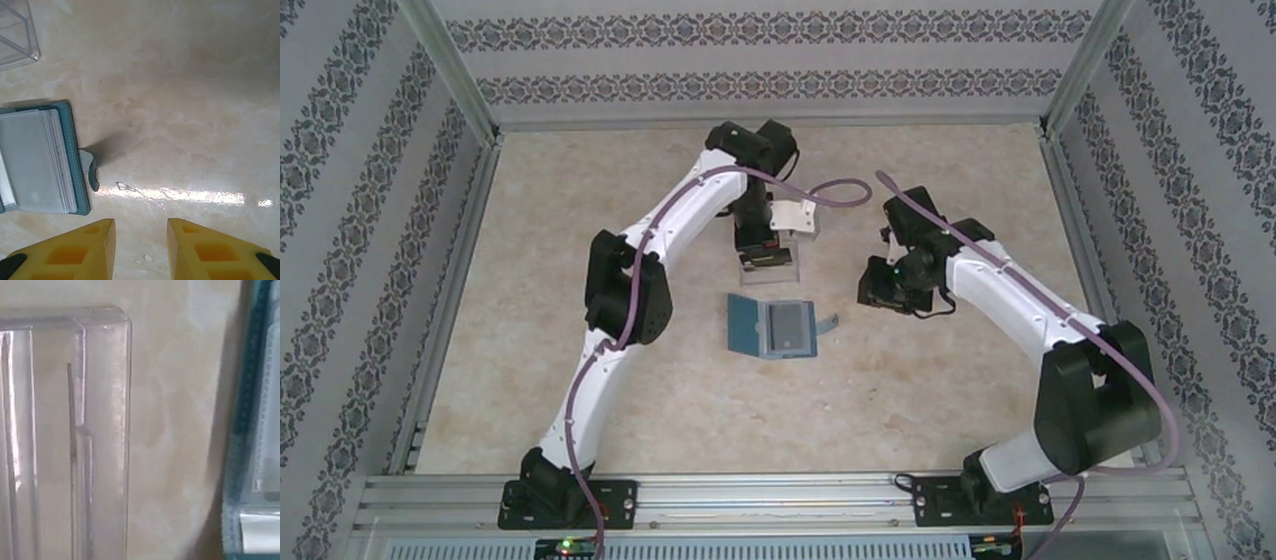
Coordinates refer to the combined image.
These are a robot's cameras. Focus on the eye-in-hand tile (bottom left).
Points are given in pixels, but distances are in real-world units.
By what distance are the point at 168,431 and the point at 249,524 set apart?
0.140 feet

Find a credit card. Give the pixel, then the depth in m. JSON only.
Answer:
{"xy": [75, 484], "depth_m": 0.157}

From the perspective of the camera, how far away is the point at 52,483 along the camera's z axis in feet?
0.510

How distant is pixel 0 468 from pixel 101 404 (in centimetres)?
3.9

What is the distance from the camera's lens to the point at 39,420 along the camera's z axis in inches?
5.91

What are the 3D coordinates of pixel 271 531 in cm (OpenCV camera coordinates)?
(4.4, 3.8, 16.5)

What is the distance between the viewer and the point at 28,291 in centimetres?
14.1

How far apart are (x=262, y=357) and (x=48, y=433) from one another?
0.228 feet

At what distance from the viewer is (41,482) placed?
155 millimetres

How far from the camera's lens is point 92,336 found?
148 mm

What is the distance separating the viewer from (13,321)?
0.467 feet

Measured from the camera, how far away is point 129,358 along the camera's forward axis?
0.497 feet

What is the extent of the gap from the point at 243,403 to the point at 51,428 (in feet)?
0.204

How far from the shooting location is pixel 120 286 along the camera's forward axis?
146mm

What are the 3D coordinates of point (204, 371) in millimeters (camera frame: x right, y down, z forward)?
(20, -15, 157)
